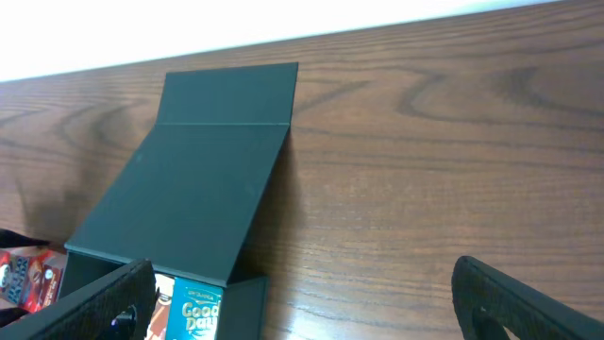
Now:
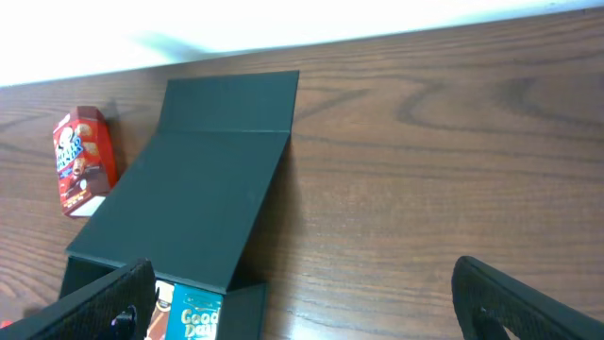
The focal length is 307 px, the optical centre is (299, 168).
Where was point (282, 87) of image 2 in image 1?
[281, 79]
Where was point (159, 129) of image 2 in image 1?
[157, 123]
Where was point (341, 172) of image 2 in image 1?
[341, 164]
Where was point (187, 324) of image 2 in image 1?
[188, 317]
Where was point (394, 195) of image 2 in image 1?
[395, 187]
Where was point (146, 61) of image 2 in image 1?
[144, 55]
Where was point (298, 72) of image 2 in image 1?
[297, 64]
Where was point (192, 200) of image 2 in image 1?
[192, 194]
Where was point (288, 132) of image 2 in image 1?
[287, 125]
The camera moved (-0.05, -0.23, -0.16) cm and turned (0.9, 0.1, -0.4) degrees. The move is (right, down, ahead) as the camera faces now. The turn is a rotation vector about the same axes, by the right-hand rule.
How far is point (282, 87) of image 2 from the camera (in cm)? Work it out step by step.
Same point in image 1: (281, 79)
Lens distortion: small
Without the rotation = (281, 79) rotated by (-0.9, -0.1, 0.4) degrees = (281, 84)
Shift in y = 84 - 87 = -3 px, too small to triangulate
Depth ≈ 36.7 cm
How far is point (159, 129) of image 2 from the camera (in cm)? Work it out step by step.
Same point in image 1: (157, 123)
Lens distortion: small
Without the rotation = (157, 123) rotated by (-0.9, -0.1, 0.4) degrees = (157, 127)
Shift in x = 157 - 159 = -2 px, too small to triangulate
Depth ≈ 41.9 cm
